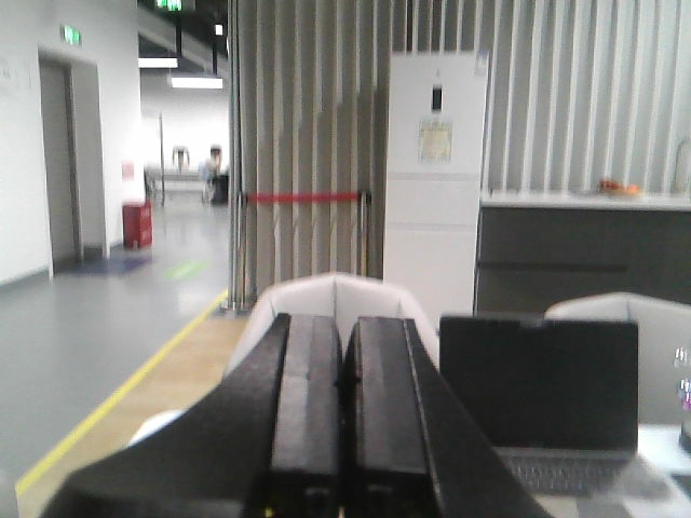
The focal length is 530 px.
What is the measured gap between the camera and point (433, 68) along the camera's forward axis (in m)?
3.197

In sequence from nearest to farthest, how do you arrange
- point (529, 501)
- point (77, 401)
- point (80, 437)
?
1. point (529, 501)
2. point (80, 437)
3. point (77, 401)

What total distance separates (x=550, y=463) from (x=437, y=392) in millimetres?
807

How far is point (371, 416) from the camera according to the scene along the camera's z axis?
81 mm

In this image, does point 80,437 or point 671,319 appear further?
point 80,437

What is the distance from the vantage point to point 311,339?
0.343 ft

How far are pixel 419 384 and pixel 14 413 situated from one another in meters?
2.806

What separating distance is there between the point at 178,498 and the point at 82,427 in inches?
101.58

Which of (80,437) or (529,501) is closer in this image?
(529,501)

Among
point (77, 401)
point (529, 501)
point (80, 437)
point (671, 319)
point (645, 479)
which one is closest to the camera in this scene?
point (529, 501)

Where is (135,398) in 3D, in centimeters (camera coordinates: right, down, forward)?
(-100.7, 78.3, 254.8)

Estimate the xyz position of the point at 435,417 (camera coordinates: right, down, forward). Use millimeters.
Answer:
(14, 28, 82)

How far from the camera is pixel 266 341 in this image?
0.102 m

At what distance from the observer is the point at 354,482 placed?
7.1 cm

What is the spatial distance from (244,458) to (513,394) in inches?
32.38

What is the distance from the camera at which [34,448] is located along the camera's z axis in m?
2.090

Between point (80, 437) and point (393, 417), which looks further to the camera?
point (80, 437)

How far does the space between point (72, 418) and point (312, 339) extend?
2.641m

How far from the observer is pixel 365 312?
120.9cm

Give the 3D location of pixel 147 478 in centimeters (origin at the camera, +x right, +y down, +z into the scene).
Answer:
(-2.4, 2.9, 6.5)

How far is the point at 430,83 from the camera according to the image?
3.213 meters

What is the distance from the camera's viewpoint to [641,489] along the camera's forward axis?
28.62 inches

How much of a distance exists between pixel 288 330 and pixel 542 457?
2.681 ft
